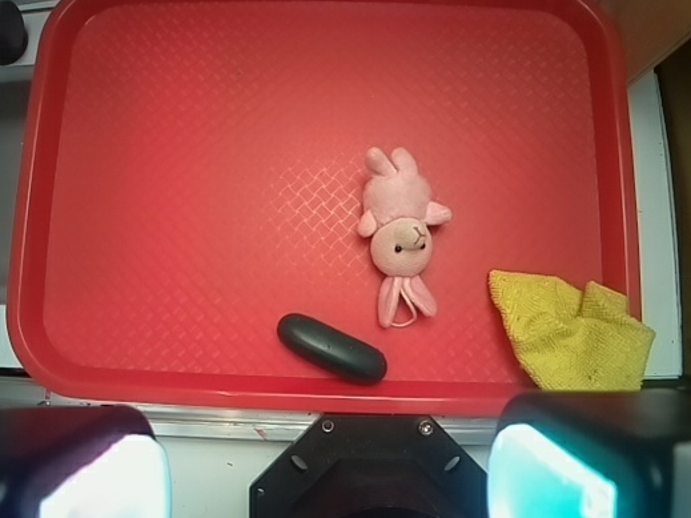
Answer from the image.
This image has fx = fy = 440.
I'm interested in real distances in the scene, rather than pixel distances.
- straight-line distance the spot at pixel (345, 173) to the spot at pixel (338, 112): 47 millimetres
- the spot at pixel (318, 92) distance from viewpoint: 328 millimetres
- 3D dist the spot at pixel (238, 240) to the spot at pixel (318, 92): 125 millimetres
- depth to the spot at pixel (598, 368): 293 millimetres
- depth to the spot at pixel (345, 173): 321 millimetres
